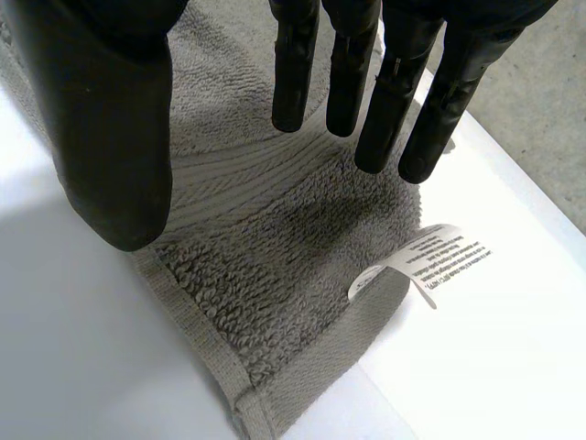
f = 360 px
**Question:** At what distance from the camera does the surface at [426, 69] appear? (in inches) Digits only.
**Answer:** 22.6

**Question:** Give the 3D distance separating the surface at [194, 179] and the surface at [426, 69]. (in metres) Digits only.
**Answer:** 0.549

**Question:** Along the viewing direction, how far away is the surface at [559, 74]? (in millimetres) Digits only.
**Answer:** 494

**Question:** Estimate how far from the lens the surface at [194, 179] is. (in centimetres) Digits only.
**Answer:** 14.4

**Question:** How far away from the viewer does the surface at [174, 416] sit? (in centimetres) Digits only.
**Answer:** 9.8

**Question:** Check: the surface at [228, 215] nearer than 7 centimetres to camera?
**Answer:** no

